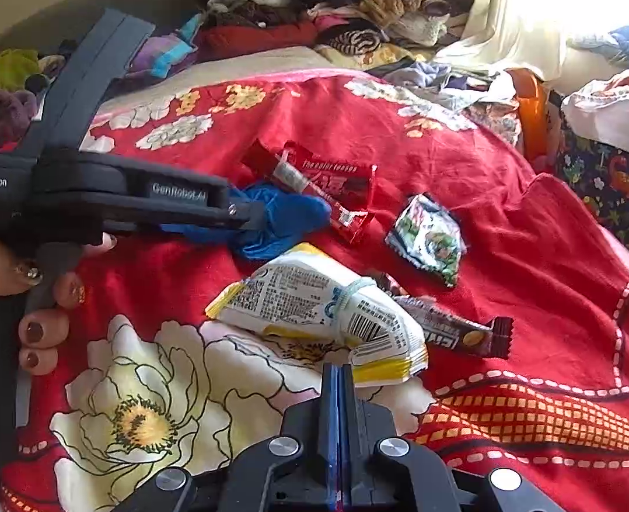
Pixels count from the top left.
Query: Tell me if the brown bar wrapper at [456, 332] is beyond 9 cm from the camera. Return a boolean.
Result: True
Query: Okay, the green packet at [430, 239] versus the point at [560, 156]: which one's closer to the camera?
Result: The green packet at [430, 239]
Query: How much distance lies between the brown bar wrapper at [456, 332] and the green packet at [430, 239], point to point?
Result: 7.3 cm
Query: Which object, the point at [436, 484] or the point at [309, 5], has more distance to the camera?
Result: The point at [309, 5]
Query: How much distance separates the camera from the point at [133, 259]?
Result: 20.9 cm
